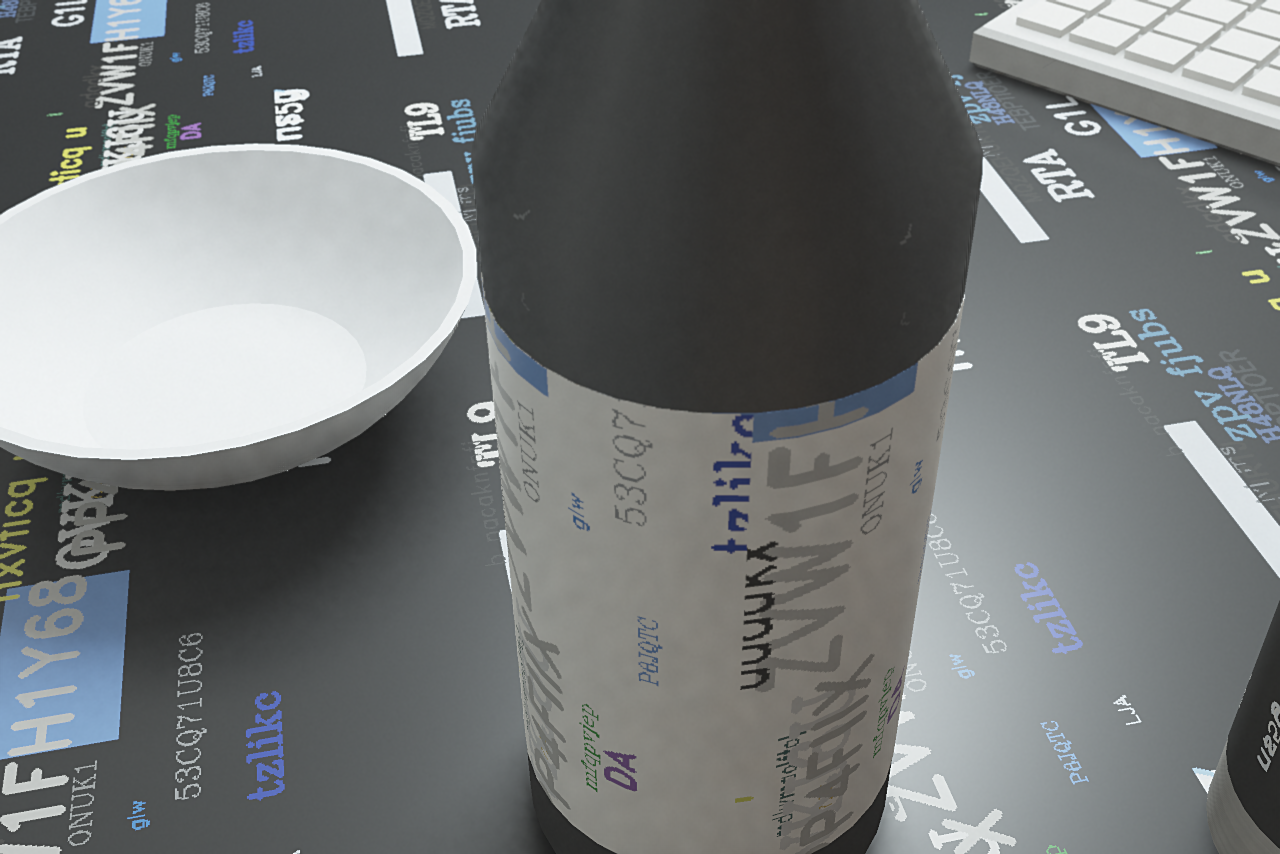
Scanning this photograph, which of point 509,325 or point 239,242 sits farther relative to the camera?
point 239,242

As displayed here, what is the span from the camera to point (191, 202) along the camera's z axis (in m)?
0.383

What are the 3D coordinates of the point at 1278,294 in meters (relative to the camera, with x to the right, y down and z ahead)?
(0.166, -0.034, 0.386)

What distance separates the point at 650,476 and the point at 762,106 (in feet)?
0.160

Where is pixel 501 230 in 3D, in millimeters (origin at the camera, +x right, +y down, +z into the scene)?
(-17, -24, 178)

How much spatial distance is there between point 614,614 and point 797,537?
0.029m

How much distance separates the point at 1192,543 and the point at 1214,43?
214 mm

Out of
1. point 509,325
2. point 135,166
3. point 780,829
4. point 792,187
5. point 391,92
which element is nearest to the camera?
point 792,187

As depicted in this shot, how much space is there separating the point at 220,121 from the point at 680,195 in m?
0.338

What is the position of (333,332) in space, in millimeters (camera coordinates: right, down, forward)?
(-77, -24, 371)

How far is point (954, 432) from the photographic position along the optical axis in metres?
0.345

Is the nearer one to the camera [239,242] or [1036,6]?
[239,242]

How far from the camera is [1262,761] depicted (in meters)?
0.238

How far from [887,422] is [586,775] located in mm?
82

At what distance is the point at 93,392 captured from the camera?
35.3 centimetres

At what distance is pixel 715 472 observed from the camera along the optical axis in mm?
182

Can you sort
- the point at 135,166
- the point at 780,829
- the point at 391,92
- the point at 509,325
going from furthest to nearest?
the point at 391,92
the point at 135,166
the point at 780,829
the point at 509,325

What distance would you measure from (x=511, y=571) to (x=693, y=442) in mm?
58

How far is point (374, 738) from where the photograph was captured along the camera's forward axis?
0.912ft

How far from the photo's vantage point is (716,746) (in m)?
0.216

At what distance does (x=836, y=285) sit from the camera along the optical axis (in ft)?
0.549

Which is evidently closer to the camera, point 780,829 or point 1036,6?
point 780,829

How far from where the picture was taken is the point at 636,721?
217 mm
